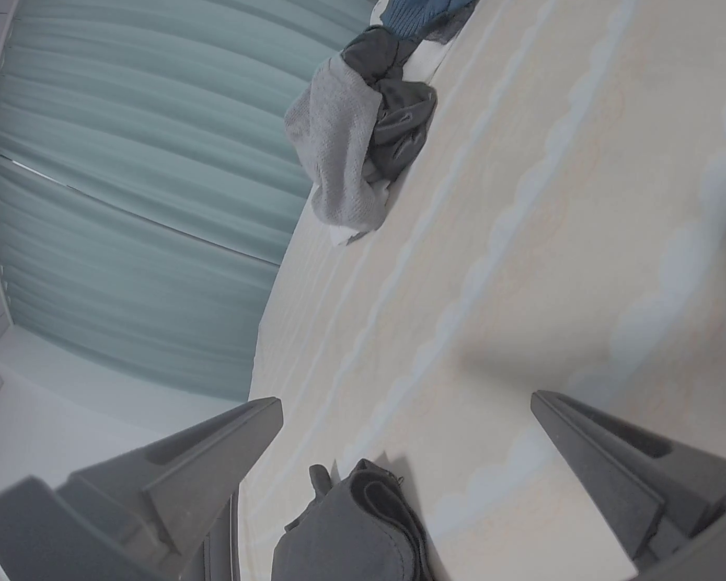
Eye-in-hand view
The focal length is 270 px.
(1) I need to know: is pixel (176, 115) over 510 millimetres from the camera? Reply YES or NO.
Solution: YES
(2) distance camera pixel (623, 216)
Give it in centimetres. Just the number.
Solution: 6.6
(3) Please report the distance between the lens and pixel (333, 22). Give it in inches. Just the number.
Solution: 37.4
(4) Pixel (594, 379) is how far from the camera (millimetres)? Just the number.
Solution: 68
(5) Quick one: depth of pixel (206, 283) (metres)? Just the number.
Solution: 1.667
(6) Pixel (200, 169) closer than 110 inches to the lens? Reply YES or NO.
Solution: YES
